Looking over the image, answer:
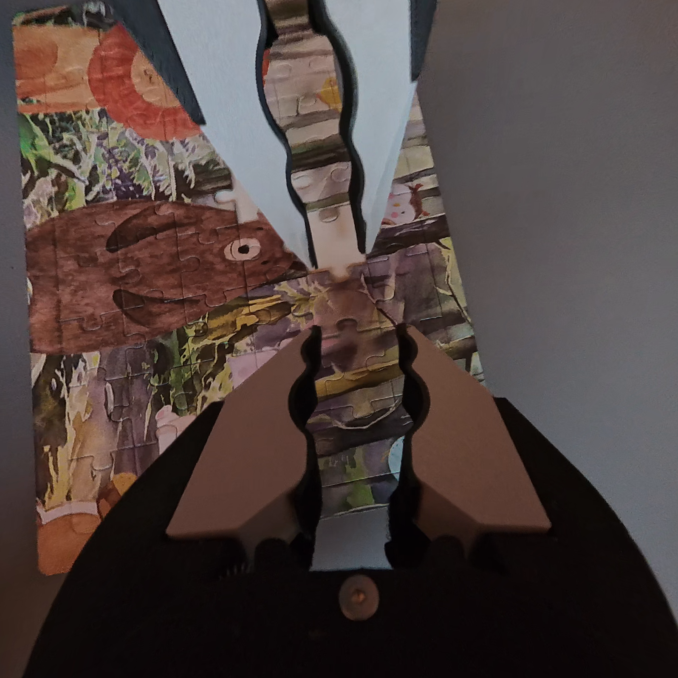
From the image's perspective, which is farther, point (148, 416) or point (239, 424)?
point (148, 416)

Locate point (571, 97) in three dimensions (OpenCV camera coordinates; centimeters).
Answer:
(12.7, -13.0, 18.5)

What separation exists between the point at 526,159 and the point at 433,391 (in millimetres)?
156

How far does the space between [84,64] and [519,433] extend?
29.0 cm

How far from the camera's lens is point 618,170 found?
0.174 meters

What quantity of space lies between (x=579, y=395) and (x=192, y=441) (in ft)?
0.540

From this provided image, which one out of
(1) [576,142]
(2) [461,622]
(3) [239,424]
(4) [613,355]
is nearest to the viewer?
(2) [461,622]

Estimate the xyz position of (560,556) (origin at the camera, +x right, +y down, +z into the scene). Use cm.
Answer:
(3.8, 3.8, 5.4)

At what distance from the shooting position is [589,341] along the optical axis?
15.7 centimetres

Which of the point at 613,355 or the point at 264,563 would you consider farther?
the point at 613,355

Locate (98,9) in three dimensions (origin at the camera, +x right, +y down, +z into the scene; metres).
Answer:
(-0.137, -0.189, 0.223)

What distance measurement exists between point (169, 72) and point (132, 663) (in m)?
0.133

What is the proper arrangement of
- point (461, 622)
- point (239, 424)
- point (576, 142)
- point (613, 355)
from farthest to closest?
1. point (576, 142)
2. point (613, 355)
3. point (239, 424)
4. point (461, 622)

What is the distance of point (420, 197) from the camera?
0.594 feet

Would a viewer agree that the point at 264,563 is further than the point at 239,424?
No

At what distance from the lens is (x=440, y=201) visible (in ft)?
0.589

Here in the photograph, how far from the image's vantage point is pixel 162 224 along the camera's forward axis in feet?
0.626

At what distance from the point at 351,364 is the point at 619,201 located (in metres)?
0.161

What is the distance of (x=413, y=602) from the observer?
47mm

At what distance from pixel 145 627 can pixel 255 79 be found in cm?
13.2

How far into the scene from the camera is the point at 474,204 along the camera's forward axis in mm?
177

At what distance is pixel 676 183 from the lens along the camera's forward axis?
16.9cm

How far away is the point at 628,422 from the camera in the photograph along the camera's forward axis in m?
0.148
